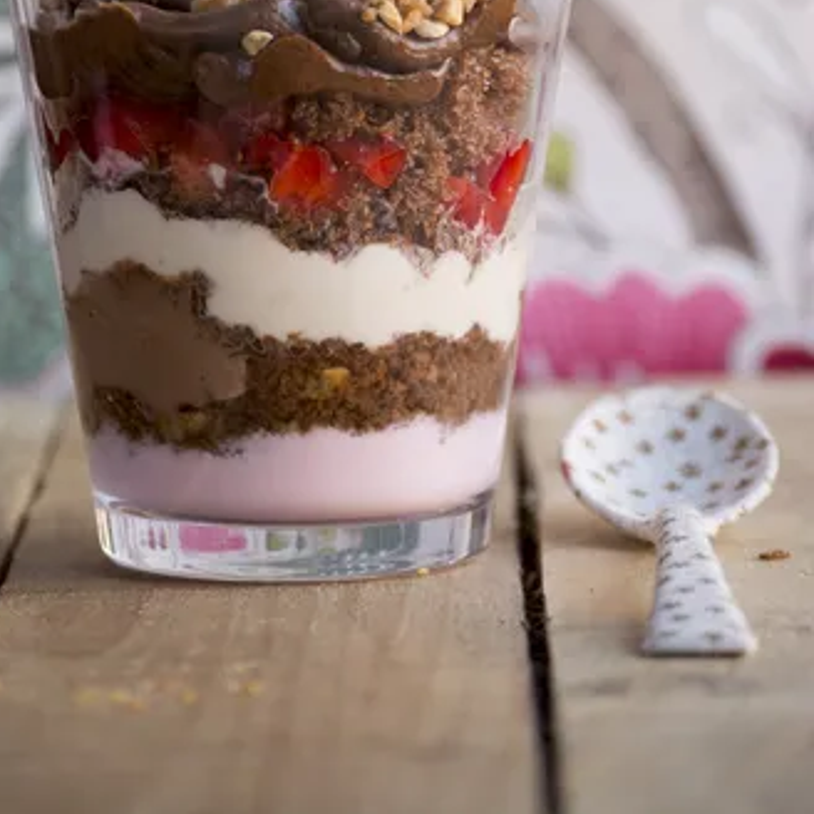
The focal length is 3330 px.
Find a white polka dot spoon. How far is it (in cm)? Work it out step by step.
Location: (676, 500)
Edge pixels: (648, 388), (713, 653)
Apparent size = √((713 − 648)² + (653 − 388)²) = 273 px
Real size ≈ 4.3 cm
Depth = focal length × real size / apparent size = 3330 × 4.3 / 273 = 52.5 cm
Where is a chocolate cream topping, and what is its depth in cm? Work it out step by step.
Location: (214, 35)
Edge pixels: (31, 35), (512, 16)
Apparent size = √((512 − 31)² + (35 − 16)²) = 481 px
Real size ≈ 6.9 cm
Depth = focal length × real size / apparent size = 3330 × 6.9 / 481 = 47.8 cm
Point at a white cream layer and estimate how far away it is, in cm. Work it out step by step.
Location: (301, 279)
Edge pixels: (63, 239), (519, 308)
Apparent size = √((519 − 63)² + (308 − 239)²) = 461 px
Real size ≈ 6.8 cm
Depth = focal length × real size / apparent size = 3330 × 6.8 / 461 = 49.1 cm
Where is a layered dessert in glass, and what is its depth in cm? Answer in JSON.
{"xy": [294, 217], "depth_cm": 48.4}
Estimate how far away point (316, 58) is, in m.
0.48
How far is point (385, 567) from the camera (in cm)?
50.3
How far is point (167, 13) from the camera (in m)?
0.48
